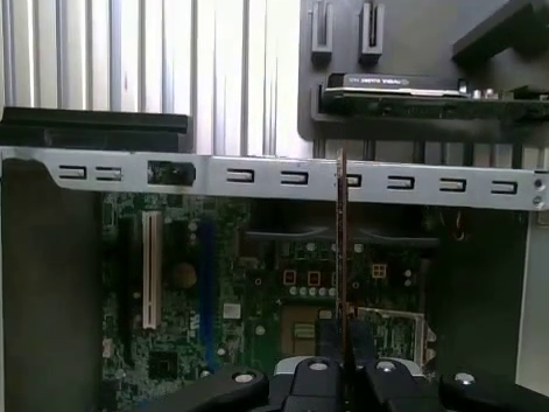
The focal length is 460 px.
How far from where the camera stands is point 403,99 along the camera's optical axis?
27.7cm

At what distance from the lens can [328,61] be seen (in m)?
0.343

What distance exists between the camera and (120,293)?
14.06 inches

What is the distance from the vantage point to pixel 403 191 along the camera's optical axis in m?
0.188

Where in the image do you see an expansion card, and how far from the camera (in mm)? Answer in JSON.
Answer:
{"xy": [437, 90], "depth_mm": 273}

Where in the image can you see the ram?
[340, 243]

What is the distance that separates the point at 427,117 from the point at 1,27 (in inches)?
12.73

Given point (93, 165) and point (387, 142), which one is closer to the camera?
point (93, 165)

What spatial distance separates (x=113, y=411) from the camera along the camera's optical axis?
1.197 ft

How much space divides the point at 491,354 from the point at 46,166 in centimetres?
23.3

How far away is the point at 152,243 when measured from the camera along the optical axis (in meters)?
0.342

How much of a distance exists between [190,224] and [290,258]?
0.079 metres

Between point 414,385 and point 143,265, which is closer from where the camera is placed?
point 414,385

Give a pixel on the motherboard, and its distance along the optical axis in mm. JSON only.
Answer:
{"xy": [272, 301], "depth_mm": 355}

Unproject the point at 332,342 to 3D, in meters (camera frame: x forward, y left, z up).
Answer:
(0.147, -0.019, -0.044)

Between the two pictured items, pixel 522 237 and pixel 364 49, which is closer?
pixel 522 237

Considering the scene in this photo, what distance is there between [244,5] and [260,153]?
0.112 metres

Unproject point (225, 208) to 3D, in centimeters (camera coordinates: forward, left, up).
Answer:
(35.2, 3.6, -0.2)

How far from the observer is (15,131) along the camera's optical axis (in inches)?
8.31

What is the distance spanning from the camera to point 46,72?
14.22 inches
